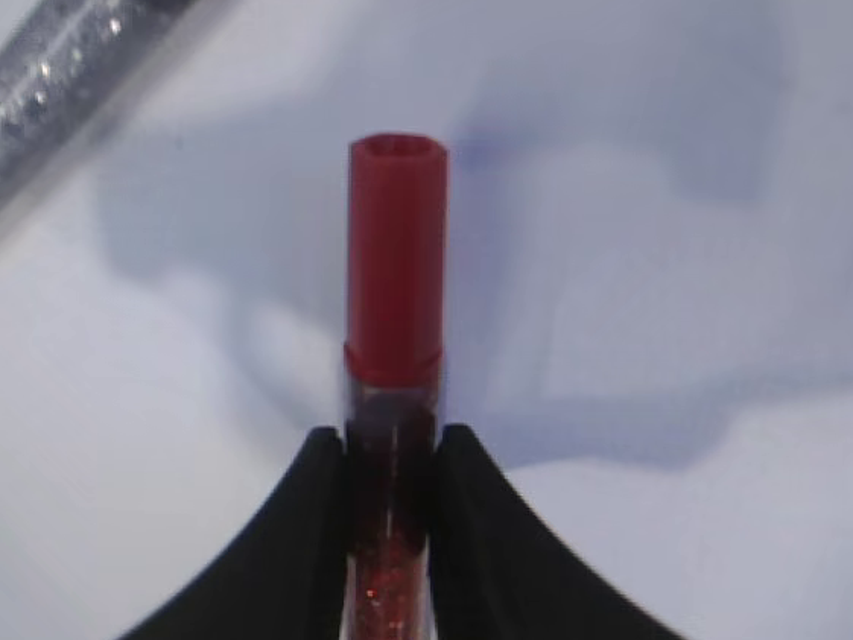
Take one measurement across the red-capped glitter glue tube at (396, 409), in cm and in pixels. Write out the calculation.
True span ≈ 1.2 cm
Edges: (349, 408), (436, 411)
Span in pixels = √((436 - 349)² + (411 - 408)²) = 87 px
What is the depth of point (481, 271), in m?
0.116
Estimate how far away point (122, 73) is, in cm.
11.5
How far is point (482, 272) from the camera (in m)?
0.117
